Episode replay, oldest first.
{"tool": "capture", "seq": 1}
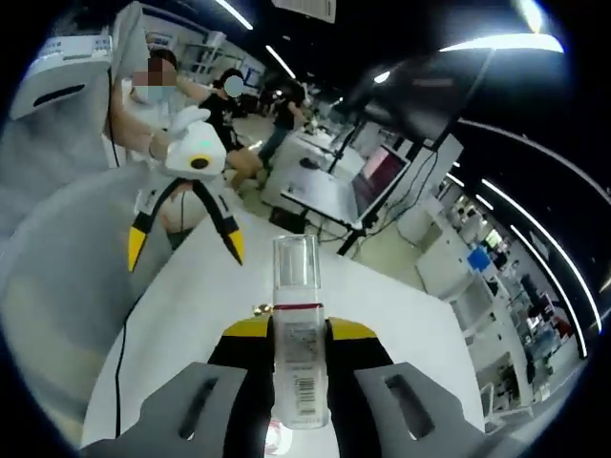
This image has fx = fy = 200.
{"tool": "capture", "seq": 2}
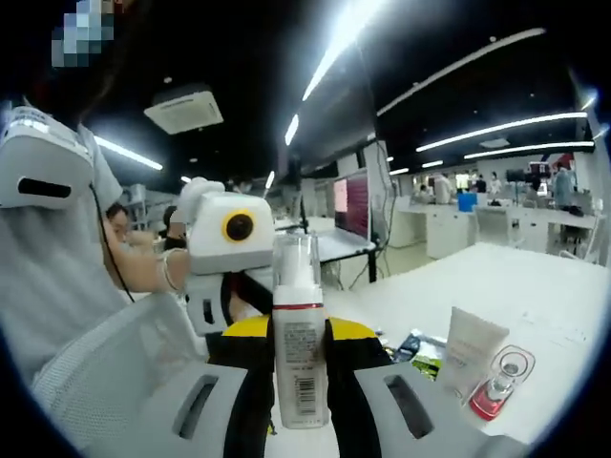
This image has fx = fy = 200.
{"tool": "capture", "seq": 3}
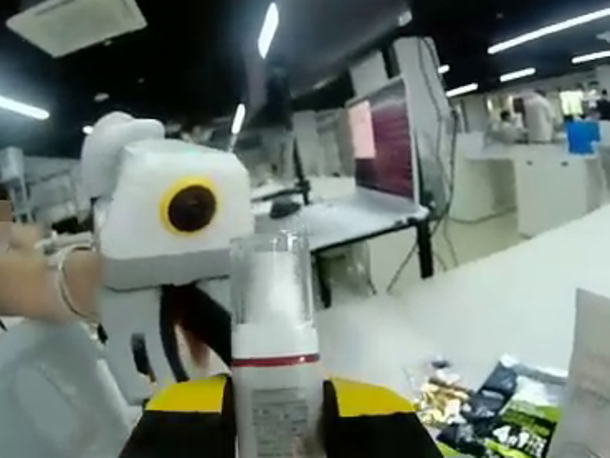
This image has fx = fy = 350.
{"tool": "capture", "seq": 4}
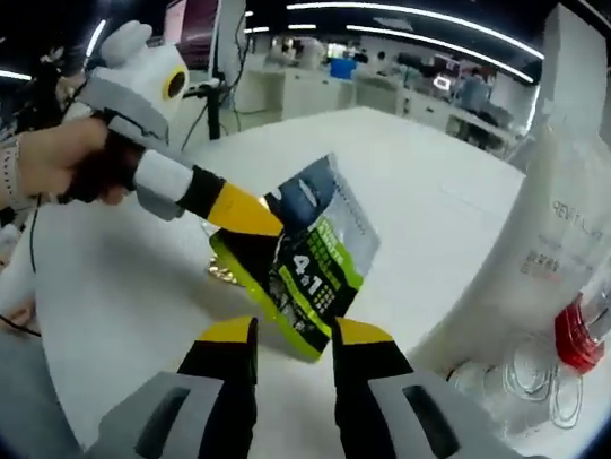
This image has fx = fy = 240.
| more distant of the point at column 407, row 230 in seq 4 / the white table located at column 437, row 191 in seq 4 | the white table located at column 437, row 191 in seq 4 |
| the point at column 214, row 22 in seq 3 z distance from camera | 291.9 centimetres |
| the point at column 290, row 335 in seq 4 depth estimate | 15.7 centimetres |
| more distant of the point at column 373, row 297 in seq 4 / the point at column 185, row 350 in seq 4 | the point at column 373, row 297 in seq 4 |
